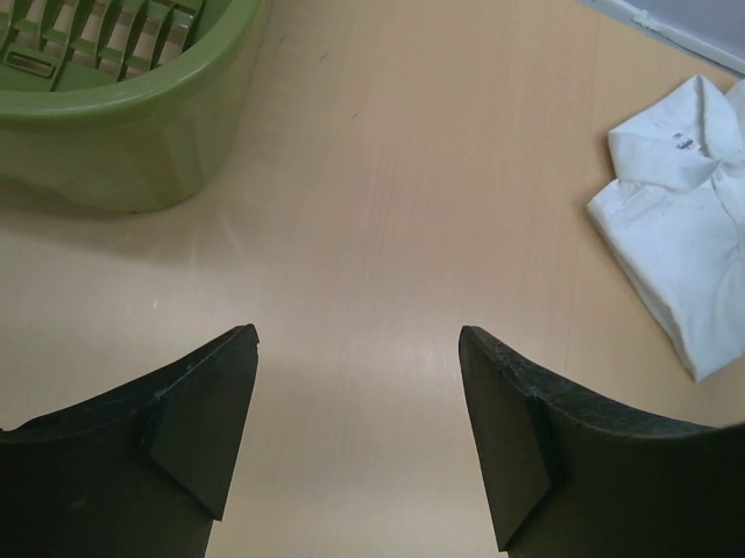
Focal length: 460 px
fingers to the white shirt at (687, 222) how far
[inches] ~15.9in
